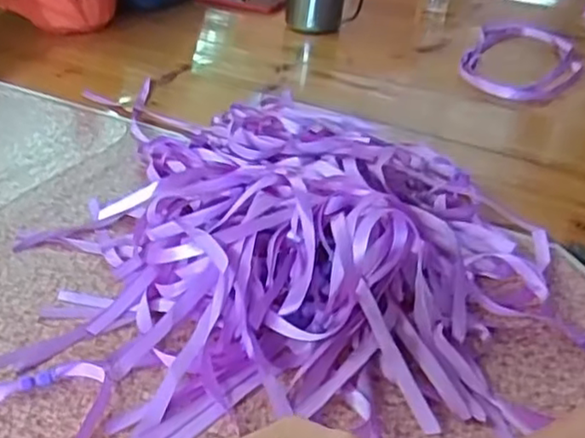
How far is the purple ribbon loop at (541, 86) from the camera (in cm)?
82.2
